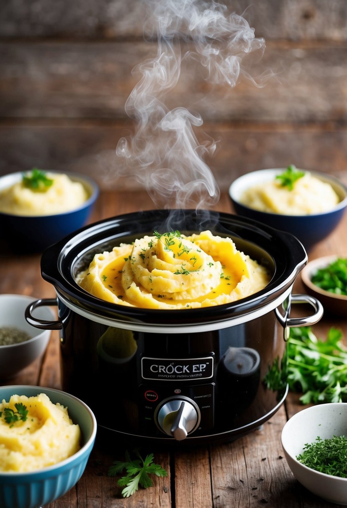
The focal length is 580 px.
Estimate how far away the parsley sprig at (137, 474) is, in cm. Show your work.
Opposite edges: (122, 497), (164, 468)
True size ~ 18.1 cm
Size in the image = sqrt((164 - 122)**2 + (497 - 468)**2) = 51 px
Depth = focal length * true size / size in the image = 580 * 18.1 / 51 = 205.8 cm
